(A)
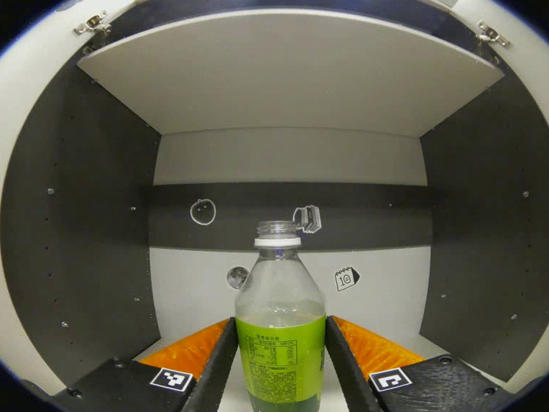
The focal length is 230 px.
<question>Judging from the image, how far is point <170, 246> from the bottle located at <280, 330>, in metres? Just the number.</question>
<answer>0.271</answer>
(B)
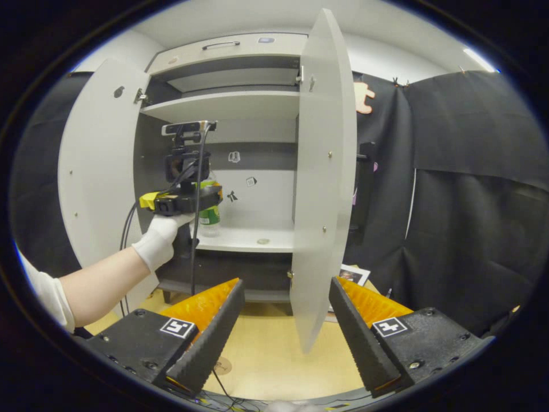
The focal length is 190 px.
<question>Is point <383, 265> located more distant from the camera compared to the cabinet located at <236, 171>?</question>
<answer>Yes</answer>
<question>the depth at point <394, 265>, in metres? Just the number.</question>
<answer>1.019</answer>
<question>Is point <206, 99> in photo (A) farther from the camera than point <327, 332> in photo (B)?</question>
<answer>No</answer>
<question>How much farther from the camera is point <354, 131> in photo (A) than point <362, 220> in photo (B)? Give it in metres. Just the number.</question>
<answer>0.149</answer>
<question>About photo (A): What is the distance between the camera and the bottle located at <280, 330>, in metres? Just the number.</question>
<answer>0.113</answer>
